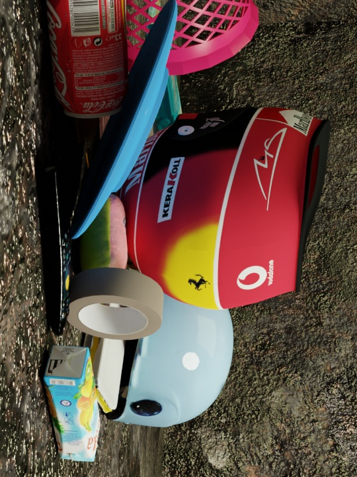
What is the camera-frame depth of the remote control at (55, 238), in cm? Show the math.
Edges: (48, 165), (61, 334)
Physical size across the line of sight ≈ 14.1 cm
Size in pixels = √((61 - 48)² + (334 - 165)²) = 169 px
Focal length ≈ 610 px
Distance = focal length × physical size / size in pixels = 610 × 14.1 / 169 = 50.9 cm
